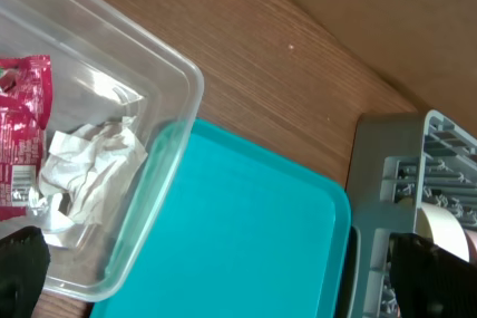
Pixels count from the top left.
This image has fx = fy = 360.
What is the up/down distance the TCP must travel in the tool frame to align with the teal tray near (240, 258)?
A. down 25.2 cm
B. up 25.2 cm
A. down 25.2 cm
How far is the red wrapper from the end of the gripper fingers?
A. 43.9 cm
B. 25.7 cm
B. 25.7 cm
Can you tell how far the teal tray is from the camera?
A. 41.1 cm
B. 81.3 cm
A. 41.1 cm
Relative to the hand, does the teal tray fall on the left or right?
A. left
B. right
B. right
